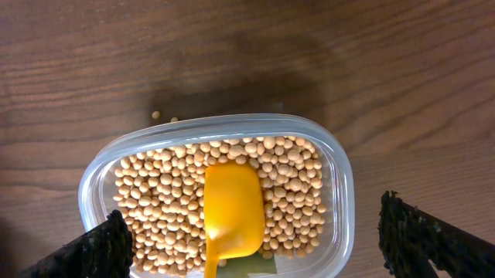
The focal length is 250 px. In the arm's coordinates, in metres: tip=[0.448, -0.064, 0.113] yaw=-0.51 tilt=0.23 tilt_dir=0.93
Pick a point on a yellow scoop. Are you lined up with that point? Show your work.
Yellow scoop: at (234, 215)
Going straight down, the gripper lands at: (242, 172)
Gap right in the picture ~ -0.006 m
Gap up in the picture ~ -0.025 m
Picture right, in the arm's axes = (cos(yaw), sin(yaw)) = (cos(-0.51), sin(-0.51)) = (0.873, -0.488)
Picture up, in the arm's axes = (-sin(yaw), cos(yaw)) = (0.488, 0.873)
Move = gap right * picture right + gap up * picture up = -0.006 * (0.873, -0.488) + (-0.025) * (0.488, 0.873) = (-0.017, -0.019) m
Goal = tip + move = (0.448, -0.064) + (-0.017, -0.019) = (0.431, -0.083) m
Distance to move = sqrt((-0.017)**2 + (-0.019)**2) = 0.025 m
Lined up (within 0.02 m)? 0.025 >= 0.02, so no
